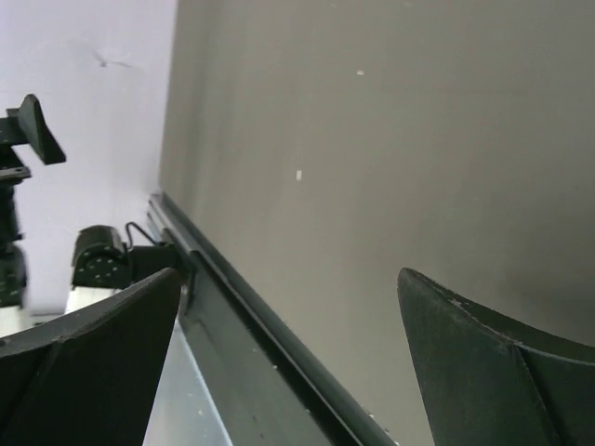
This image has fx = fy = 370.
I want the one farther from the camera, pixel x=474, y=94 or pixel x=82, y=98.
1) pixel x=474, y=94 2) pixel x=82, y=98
2

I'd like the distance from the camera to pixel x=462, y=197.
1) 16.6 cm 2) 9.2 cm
1

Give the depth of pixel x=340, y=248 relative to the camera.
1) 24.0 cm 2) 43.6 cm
1

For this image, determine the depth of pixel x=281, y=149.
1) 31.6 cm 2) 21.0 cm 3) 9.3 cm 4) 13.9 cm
1

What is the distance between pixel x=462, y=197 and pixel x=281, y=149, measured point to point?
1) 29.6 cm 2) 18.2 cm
2

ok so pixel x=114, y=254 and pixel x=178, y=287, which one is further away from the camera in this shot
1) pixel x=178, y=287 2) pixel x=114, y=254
2

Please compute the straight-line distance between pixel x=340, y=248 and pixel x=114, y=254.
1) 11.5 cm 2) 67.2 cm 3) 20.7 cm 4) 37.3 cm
4

